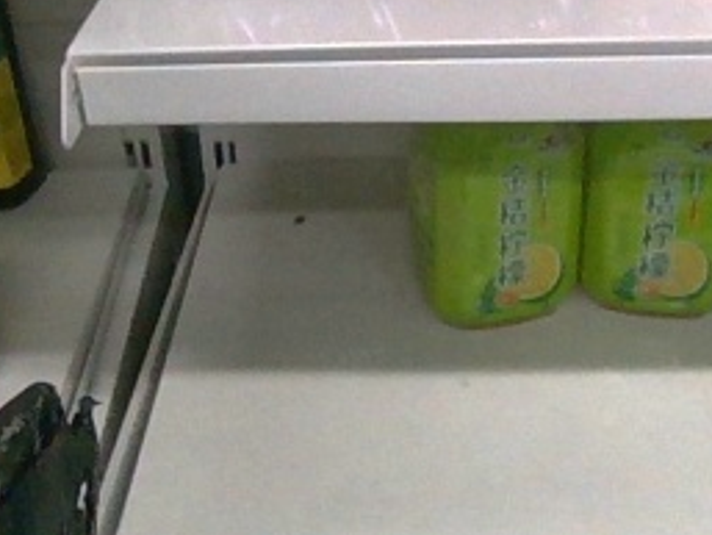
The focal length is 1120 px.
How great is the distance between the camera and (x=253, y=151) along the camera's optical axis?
2.917 feet

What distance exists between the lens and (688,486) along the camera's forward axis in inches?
24.06

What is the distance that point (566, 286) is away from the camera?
28.12 inches

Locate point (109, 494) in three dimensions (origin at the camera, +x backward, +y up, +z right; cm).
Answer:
(-64.2, -12.4, -13.6)

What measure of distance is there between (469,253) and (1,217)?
1.234ft

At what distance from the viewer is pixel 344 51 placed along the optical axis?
1.556ft

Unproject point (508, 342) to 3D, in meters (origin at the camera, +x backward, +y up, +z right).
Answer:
(-0.706, -0.046, 0.095)

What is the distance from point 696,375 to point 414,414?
17.3cm

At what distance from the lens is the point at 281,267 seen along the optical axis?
0.788 m

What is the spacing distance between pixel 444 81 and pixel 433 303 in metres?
0.273

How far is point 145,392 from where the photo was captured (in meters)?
0.701

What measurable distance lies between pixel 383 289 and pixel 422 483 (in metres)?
0.169

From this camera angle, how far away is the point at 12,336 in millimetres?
741

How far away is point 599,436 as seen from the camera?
64.3 centimetres

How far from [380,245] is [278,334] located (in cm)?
11.2

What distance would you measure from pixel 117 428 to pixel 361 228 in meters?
0.227

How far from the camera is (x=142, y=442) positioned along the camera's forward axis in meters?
0.671

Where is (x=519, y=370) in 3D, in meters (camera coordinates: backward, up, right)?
(-0.689, -0.061, 0.099)
